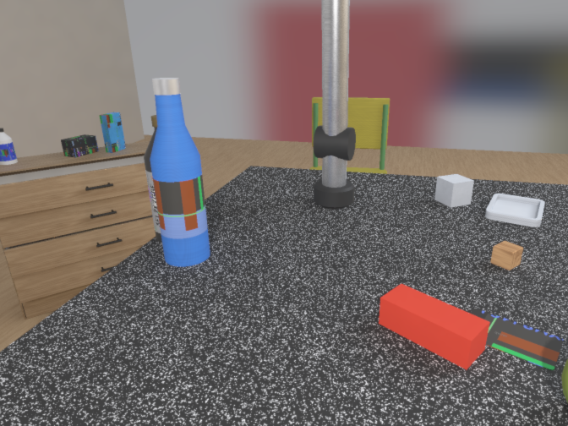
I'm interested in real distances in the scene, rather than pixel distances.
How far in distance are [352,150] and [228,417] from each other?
0.503m

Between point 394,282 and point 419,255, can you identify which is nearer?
point 394,282

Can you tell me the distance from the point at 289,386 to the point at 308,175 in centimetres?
61.4

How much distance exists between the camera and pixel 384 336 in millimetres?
408

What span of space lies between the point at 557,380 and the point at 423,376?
11.2 centimetres

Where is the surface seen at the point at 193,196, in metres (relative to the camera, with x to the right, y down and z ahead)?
(-0.111, -0.021, 0.529)

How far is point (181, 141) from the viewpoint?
50.7cm

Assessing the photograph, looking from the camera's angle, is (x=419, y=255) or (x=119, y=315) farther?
(x=419, y=255)

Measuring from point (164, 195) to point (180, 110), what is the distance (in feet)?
0.341

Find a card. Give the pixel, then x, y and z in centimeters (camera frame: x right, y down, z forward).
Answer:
(521, 340), at (22.9, 12.3, 39.4)

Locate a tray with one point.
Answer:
(516,210)

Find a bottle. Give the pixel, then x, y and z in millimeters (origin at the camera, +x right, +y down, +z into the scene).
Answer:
(177, 181), at (-126, -38, 512)

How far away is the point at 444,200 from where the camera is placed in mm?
735

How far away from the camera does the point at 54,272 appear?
71.81 inches

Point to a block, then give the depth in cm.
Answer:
[506, 255], 51.4 cm

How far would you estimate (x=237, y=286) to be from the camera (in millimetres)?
505

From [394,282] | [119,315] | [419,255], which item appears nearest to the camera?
[119,315]

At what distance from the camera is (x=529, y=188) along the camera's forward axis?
2.634 ft

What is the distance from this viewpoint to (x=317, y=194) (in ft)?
2.418

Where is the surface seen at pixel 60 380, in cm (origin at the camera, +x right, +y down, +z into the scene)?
(-19.1, 14.4, 37.3)

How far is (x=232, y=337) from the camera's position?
0.417m
